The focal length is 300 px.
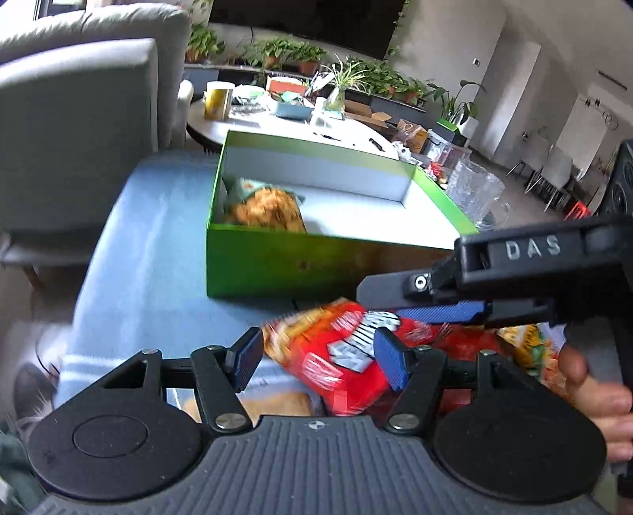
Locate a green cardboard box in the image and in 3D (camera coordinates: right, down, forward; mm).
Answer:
[277, 269], at (-26, 3, 198)

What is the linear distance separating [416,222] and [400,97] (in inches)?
94.57

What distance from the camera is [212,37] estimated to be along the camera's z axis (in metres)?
1.467

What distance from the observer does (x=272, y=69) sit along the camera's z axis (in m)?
1.780

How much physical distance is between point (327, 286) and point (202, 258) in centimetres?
10.3

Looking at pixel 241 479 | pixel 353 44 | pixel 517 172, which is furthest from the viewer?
pixel 517 172

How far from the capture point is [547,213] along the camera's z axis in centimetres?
294.6

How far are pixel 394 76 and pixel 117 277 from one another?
2.646 metres

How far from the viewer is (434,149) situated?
2.359 meters

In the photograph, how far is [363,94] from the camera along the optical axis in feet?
6.926

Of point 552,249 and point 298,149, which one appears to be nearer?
point 552,249

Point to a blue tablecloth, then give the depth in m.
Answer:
[146, 254], 0.216 m

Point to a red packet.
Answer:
[336, 349]

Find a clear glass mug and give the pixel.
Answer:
(475, 194)

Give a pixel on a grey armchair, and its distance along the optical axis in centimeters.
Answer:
(79, 131), 28.9 centimeters

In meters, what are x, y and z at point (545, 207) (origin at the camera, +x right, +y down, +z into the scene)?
(3.138, -0.798, 3.119)

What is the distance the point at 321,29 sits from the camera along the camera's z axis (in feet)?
5.740

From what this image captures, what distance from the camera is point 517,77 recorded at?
8.609ft

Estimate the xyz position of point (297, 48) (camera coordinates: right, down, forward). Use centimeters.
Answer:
(-13.7, -159.3, 174.9)

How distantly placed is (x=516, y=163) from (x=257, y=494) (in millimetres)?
4840

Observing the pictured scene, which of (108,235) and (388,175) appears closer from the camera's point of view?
(108,235)

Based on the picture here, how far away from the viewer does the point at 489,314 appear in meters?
0.153

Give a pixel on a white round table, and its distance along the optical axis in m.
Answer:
[285,127], 0.811 m
